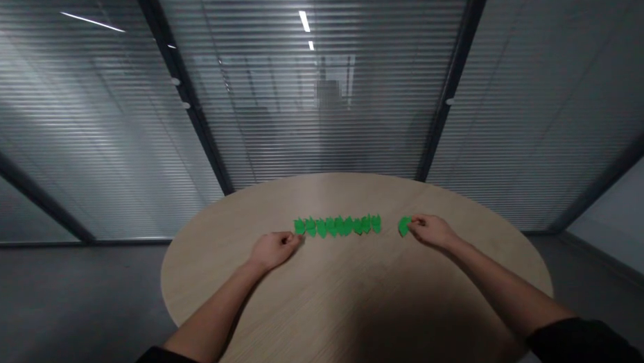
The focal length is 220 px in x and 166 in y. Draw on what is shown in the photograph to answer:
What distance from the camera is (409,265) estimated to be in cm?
40.3

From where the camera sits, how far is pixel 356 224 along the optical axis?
532 millimetres

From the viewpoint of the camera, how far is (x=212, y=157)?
116.1cm

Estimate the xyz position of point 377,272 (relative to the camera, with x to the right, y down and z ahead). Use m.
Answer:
(0.107, 0.234, 0.384)

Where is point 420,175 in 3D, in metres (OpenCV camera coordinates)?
(0.553, -0.038, 1.220)

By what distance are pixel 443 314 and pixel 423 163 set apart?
3.421ft

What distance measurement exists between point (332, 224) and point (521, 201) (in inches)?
57.20

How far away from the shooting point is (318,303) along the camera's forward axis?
0.315 meters

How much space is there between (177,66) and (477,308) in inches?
52.55

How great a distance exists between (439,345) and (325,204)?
485mm

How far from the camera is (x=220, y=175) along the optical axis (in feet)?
4.017

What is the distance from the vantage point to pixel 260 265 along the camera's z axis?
0.364 metres

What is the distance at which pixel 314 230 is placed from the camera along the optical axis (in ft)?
1.708

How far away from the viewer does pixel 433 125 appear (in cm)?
107.4

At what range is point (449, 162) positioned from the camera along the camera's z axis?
3.882 feet

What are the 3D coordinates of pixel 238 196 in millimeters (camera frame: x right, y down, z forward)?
(-279, 68, 733)

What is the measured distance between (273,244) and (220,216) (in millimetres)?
276
